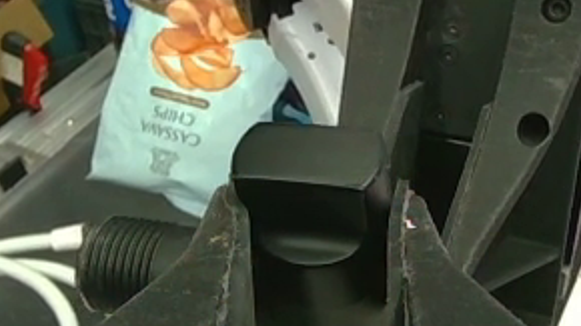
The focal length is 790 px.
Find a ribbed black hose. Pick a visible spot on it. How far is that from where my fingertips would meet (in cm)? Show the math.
Where the fingertips would meet: pixel (333, 212), depth: about 14.9 cm
Ribbed black hose: pixel (127, 253), depth: about 15.2 cm
Ahead = object depth - fingertip depth = 15.2 - 14.9 = 0.3 cm
Right of the fingertips: about -4.0 cm
Down from the fingertips: about 0.8 cm
Distance = sqrt(ahead^2 + right^2 + down^2) = sqrt(0.3^2 + (-4.0)^2 + 0.8^2) = 4.1 cm
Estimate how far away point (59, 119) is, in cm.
87.5
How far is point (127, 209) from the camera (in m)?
0.761
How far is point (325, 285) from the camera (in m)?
0.130
